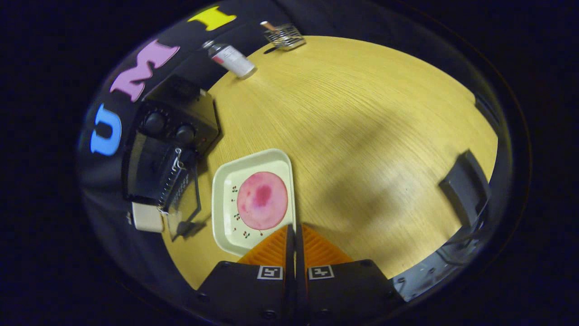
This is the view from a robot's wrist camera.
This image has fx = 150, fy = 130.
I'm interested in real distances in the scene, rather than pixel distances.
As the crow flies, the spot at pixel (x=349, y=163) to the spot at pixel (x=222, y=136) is 26.6 centimeters.
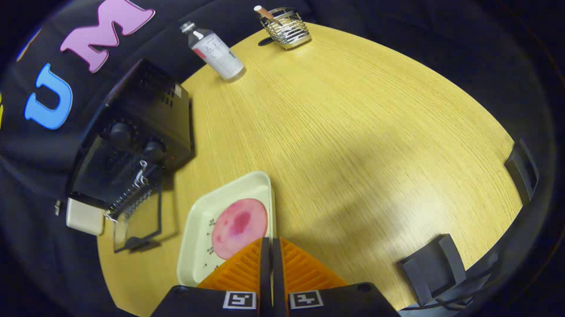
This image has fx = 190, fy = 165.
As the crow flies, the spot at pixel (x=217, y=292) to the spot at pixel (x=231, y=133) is 29.0 centimeters.
